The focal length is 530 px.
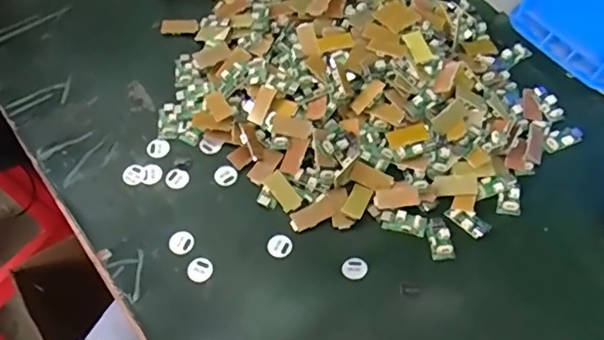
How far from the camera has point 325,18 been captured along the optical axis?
1.503ft

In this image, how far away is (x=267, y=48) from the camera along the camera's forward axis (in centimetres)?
44.8

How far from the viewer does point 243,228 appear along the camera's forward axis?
38.5 centimetres

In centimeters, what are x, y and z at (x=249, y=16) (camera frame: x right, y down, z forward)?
(-4.6, -13.6, 47.2)

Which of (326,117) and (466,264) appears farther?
(326,117)

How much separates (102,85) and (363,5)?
0.24 metres

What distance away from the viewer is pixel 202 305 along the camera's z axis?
0.35 m

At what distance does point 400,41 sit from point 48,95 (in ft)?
0.97

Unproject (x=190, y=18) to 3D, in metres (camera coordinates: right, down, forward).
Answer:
(-0.101, -0.137, 0.483)

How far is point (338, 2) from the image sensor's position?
47.3cm

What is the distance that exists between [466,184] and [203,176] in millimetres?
198

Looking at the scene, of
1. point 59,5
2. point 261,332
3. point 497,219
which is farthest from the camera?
point 59,5

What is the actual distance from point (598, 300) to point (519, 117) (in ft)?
0.50

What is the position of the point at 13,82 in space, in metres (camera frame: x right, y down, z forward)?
(-0.241, -0.073, 0.444)

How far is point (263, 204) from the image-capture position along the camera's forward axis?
15.49 inches

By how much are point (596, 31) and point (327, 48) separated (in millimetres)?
220

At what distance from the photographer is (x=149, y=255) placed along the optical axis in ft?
1.22

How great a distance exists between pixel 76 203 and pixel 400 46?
0.28m

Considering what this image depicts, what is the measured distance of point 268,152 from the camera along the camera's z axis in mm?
412

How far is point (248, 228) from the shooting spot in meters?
0.39

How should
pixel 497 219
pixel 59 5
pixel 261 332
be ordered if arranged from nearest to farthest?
pixel 261 332 < pixel 497 219 < pixel 59 5

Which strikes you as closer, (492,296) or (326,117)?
(492,296)

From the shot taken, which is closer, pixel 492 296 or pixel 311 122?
pixel 492 296
